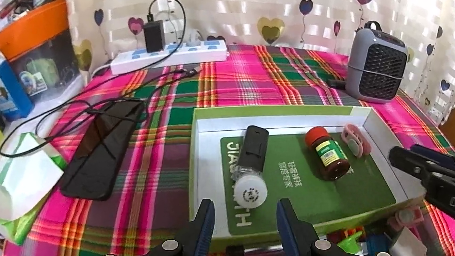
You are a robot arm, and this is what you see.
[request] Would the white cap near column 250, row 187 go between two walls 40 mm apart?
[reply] Yes.
